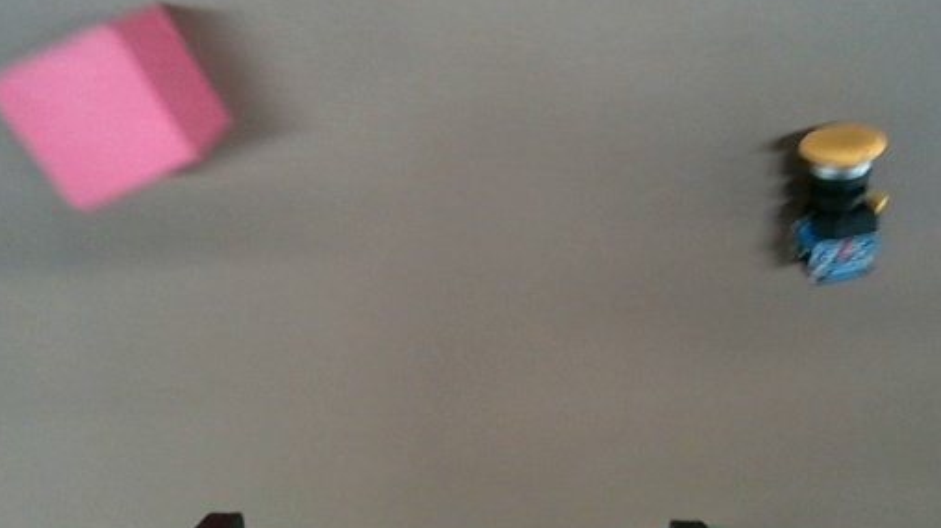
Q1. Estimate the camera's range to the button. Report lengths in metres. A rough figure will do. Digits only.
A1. 0.36

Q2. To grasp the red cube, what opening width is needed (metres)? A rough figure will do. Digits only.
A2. 0.08

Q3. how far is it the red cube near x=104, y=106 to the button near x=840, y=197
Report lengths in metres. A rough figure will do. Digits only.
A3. 0.34

